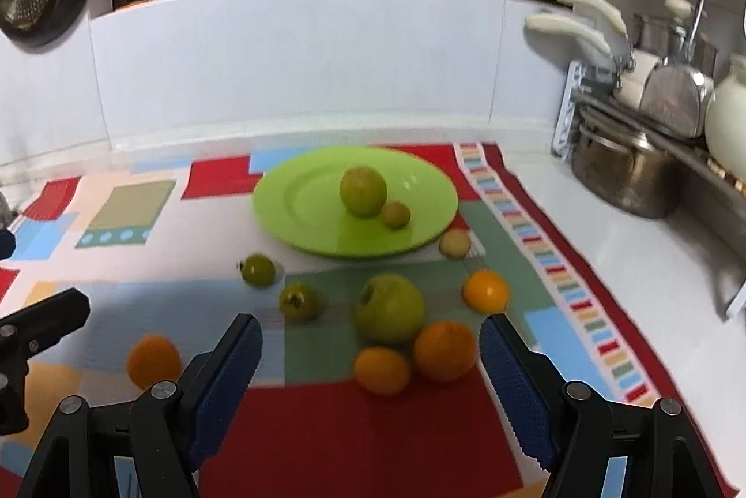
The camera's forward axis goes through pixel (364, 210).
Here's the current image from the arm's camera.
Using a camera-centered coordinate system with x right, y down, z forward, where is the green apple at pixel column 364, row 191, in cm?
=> [-0.7, -2.7, 34.5]
